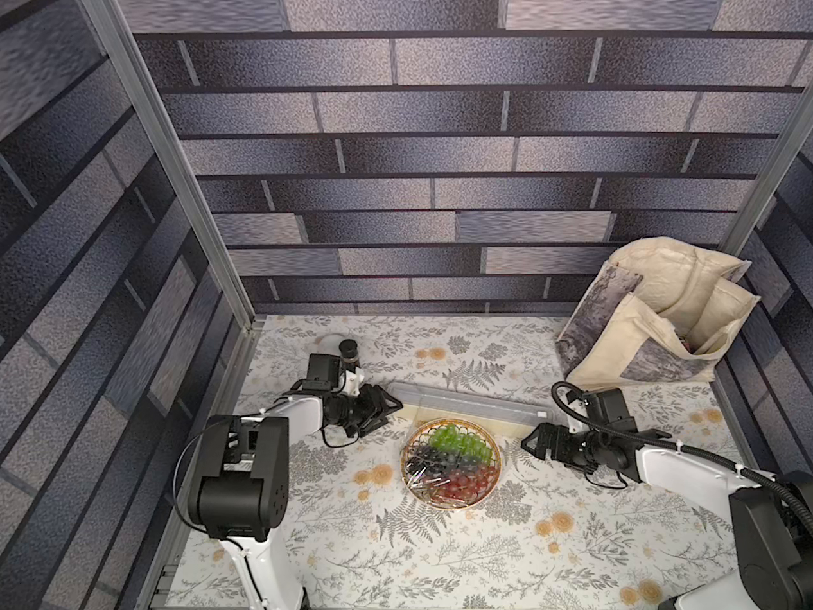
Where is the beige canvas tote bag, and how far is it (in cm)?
(659, 311), 109.1 cm
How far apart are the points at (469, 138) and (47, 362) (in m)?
0.80
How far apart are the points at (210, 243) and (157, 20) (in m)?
0.42
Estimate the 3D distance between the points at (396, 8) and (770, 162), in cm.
76.6
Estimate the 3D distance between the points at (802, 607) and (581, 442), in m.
0.39
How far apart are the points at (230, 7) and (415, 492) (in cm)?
88.4
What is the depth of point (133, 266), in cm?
82.8
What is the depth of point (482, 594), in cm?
80.8
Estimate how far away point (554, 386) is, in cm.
80.2
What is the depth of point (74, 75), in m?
0.69
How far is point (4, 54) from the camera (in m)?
0.57
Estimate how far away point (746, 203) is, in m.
1.00
